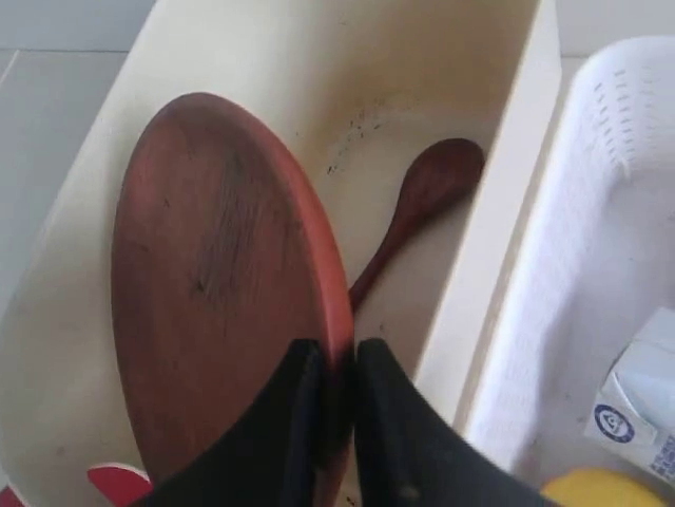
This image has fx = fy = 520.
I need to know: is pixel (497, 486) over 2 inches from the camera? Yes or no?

yes

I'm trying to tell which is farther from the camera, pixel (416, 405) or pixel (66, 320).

pixel (66, 320)

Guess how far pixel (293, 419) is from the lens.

3.2 inches

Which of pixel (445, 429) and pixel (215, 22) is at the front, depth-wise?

pixel (445, 429)

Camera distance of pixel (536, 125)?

6.5 inches

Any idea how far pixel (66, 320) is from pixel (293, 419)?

7.1 inches

